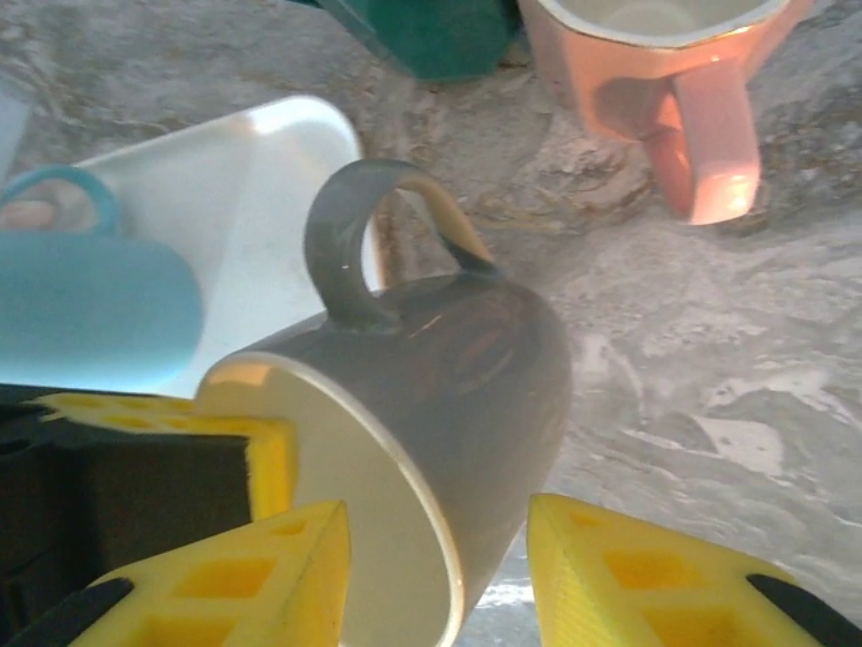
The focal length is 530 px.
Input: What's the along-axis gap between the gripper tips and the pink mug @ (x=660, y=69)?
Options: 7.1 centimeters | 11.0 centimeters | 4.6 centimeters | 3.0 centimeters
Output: 7.1 centimeters
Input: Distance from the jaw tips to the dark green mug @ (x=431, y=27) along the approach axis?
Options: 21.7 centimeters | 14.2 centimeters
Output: 14.2 centimeters
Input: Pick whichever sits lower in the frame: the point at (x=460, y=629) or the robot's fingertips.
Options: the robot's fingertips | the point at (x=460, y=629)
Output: the point at (x=460, y=629)
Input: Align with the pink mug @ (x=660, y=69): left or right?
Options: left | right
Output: right
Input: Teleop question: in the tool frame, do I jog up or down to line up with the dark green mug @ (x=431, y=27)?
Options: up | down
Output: up
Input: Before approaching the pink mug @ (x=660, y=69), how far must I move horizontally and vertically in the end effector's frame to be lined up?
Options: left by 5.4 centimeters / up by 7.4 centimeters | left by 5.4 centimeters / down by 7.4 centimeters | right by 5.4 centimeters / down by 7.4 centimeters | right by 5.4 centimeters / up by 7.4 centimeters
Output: right by 5.4 centimeters / up by 7.4 centimeters
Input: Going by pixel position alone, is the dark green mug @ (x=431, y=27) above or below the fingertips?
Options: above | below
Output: above
